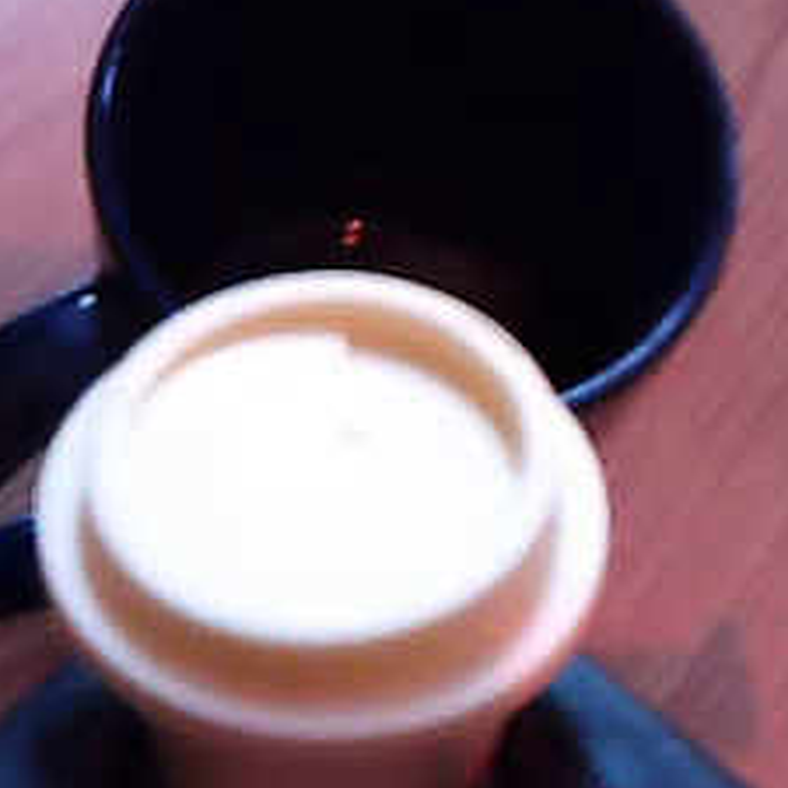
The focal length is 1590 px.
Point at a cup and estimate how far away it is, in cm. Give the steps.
Position in the image: (323, 509)
Edges: (128, 695), (593, 459)
Size in the image = sqrt((593 - 128)**2 + (695 - 459)**2) = 521 px
Actual size ~ 3.1 cm
Depth = focal length * actual size / size in the image = 1590 * 3.1 / 521 = 9.5 cm
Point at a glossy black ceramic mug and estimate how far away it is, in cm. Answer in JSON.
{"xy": [386, 71], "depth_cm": 24.8}
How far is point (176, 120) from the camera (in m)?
0.228
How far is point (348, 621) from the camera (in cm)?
8.5
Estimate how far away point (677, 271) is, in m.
0.197
